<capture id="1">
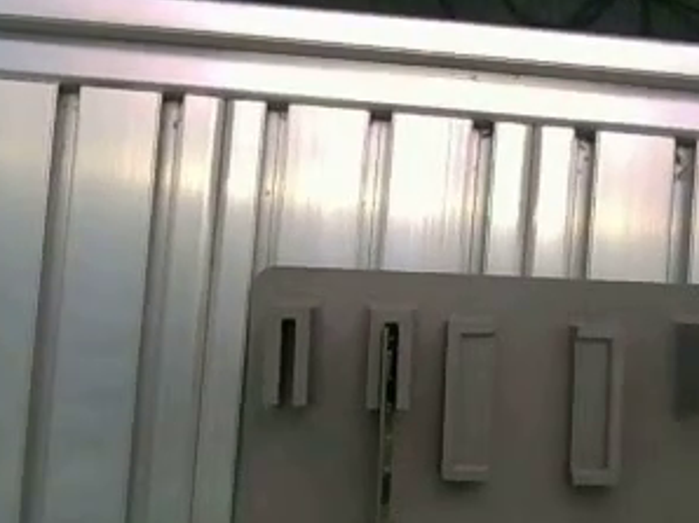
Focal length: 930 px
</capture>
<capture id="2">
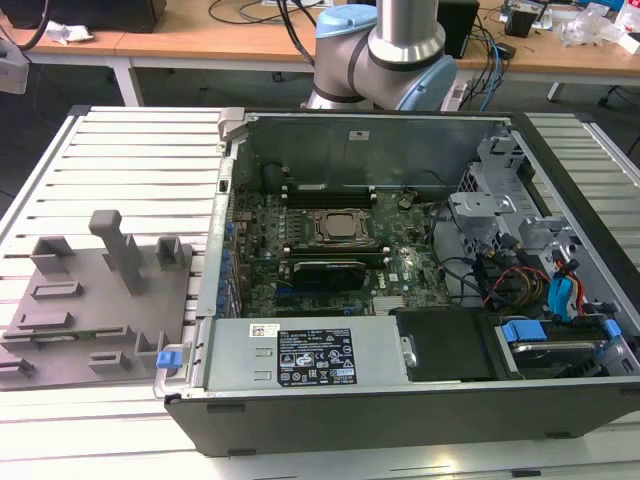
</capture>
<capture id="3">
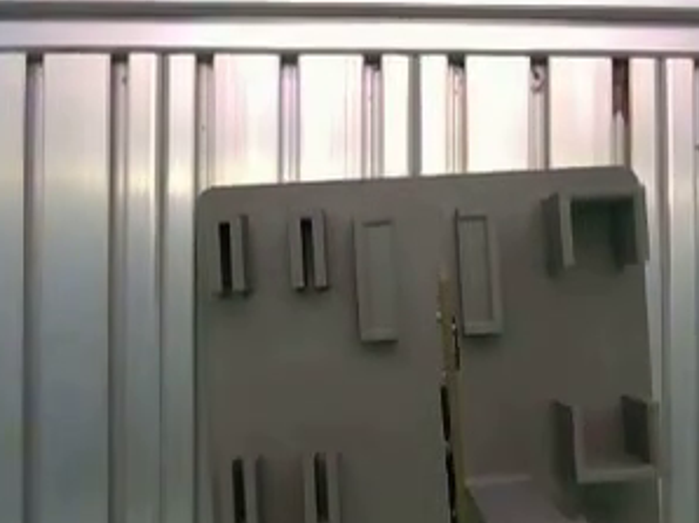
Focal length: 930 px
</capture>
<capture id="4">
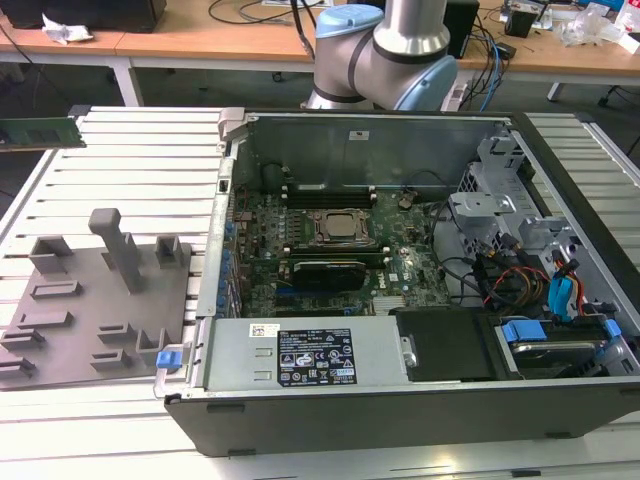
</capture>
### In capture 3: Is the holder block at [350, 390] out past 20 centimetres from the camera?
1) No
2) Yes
2

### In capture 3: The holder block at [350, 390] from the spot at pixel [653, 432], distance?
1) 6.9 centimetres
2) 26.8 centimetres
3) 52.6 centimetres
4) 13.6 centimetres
4

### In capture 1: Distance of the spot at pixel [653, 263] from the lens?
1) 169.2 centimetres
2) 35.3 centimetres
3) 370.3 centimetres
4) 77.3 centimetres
2

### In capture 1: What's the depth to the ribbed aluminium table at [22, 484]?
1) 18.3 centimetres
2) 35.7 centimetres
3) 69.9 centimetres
2

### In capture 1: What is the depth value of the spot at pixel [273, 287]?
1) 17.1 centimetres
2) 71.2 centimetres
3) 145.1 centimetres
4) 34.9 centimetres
4

